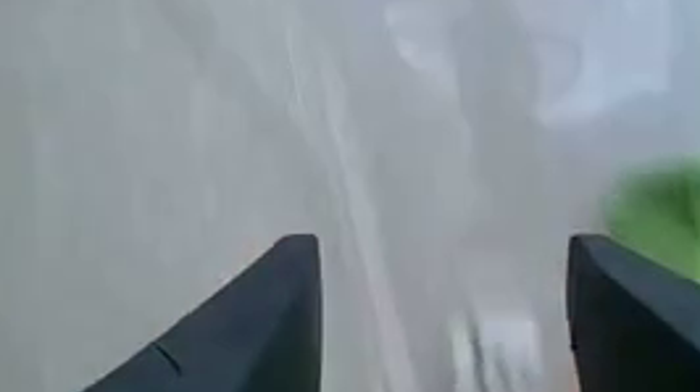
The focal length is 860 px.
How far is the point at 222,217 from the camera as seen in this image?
40.7 centimetres

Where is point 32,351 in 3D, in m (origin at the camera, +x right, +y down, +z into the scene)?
(-0.148, 0.072, 0.408)

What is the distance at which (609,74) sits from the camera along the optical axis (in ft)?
1.263

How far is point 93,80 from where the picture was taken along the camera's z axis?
0.451m

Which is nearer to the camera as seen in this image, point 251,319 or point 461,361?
point 251,319

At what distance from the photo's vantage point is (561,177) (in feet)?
1.231

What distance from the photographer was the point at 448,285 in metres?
0.371

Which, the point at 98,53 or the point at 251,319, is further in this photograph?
the point at 98,53

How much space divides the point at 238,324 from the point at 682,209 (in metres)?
0.303

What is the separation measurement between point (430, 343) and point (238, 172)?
4.88 inches

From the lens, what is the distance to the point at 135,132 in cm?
43.4

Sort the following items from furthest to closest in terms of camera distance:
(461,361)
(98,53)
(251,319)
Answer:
(98,53)
(461,361)
(251,319)

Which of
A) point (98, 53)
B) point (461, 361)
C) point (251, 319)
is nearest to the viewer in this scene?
point (251, 319)

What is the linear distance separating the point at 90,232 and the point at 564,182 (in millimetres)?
227

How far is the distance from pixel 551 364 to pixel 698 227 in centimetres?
8.1

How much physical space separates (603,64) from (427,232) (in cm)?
11.3

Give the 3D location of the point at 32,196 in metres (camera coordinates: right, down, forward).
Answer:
(-0.161, -0.001, 0.437)

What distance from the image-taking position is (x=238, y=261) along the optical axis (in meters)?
0.398

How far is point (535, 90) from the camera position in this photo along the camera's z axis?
39.1cm

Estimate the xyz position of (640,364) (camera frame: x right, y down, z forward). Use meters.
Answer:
(0.029, 0.016, 0.085)

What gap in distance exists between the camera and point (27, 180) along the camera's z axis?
0.440m
